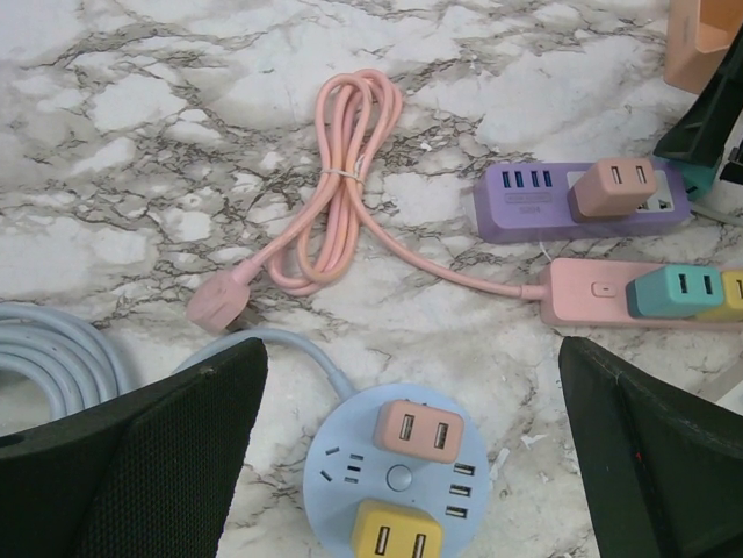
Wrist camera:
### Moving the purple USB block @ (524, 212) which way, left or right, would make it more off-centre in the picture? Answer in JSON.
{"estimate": "right"}

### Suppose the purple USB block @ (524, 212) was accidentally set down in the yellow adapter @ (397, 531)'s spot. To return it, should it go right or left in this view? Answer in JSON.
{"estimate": "right"}

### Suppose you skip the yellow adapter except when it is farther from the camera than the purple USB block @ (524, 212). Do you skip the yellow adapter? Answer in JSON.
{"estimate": "yes"}

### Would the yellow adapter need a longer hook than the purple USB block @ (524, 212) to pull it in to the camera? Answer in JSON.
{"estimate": "no"}

